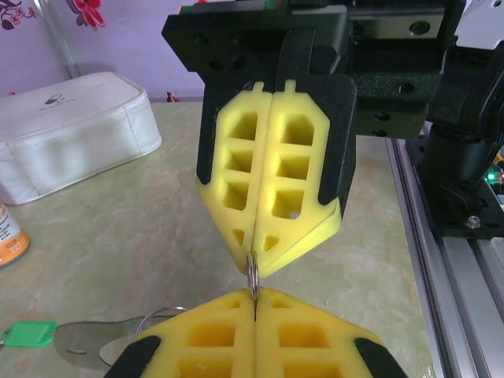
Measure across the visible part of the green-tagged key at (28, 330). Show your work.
Actual span: about 2.4 cm
Endpoints: (28, 320), (28, 346)
Apparent span = 346 - 320 = 26 px
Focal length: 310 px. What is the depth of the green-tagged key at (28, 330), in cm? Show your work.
Distance from the camera = focal length * actual span / apparent span = 310 * 2.4 / 26 = 28.6 cm
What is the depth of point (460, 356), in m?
0.222
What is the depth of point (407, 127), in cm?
13.4
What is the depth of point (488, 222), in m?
0.307
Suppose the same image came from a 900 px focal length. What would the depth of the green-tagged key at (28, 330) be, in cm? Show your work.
Distance from the camera = focal length * actual span / apparent span = 900 * 2.4 / 26 = 83.1 cm
